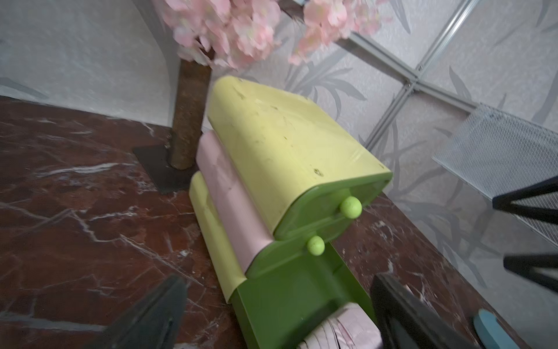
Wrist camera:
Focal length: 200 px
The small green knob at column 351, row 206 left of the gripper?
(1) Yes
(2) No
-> 2
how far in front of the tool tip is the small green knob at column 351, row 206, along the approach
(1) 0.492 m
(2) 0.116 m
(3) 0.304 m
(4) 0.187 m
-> 2
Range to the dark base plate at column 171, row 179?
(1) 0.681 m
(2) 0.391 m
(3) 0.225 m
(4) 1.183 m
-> 2
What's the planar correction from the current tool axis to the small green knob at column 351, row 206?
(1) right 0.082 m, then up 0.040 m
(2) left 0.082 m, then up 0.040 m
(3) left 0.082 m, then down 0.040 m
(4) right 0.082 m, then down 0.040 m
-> 4
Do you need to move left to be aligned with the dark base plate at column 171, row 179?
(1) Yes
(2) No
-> 1
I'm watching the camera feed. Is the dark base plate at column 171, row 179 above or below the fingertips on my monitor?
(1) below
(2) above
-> 2
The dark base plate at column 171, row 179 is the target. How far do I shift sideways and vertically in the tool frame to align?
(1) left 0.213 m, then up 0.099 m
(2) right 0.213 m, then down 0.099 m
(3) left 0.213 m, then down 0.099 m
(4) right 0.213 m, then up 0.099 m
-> 3
